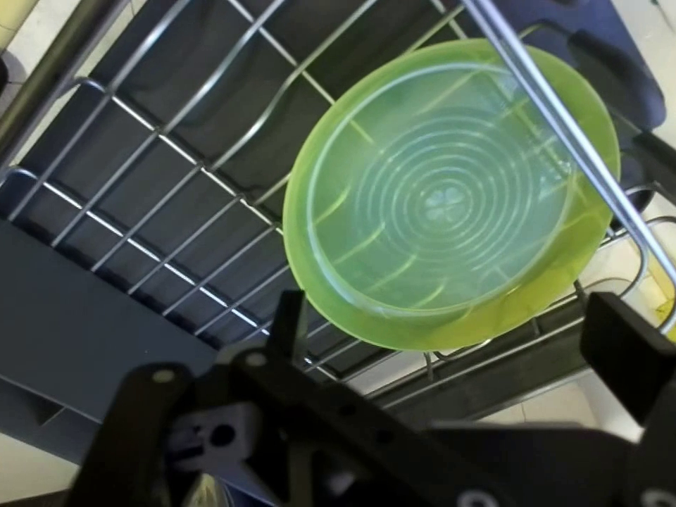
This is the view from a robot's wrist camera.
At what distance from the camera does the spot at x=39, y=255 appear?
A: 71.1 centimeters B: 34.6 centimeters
B
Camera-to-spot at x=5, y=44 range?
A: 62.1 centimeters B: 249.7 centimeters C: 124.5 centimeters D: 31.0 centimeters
D
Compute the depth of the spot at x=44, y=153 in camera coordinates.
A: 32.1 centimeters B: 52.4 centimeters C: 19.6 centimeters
A
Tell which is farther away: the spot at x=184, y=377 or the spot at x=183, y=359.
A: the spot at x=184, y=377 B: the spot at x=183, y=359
B
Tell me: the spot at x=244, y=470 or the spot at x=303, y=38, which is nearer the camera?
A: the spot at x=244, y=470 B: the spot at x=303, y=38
A
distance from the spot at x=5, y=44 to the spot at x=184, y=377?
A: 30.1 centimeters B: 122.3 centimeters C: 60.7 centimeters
A
